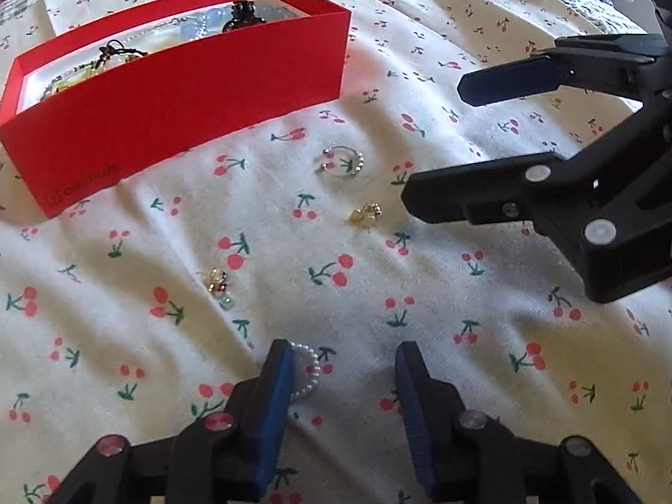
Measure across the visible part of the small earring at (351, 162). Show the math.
True size ≈ 1.7 cm
Endpoints: (328, 159), (364, 164)
Size in pixels = √((364 - 328)² + (164 - 159)²) = 36 px
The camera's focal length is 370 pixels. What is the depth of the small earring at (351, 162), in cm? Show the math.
Depth = focal length × true size / size in pixels = 370 × 1.7 / 36 = 17.5 cm
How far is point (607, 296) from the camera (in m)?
0.064
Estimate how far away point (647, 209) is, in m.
0.057
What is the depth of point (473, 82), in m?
0.160
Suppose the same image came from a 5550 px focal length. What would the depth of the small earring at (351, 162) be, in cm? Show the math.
Depth = focal length × true size / size in pixels = 5550 × 1.7 / 36 = 262.1 cm
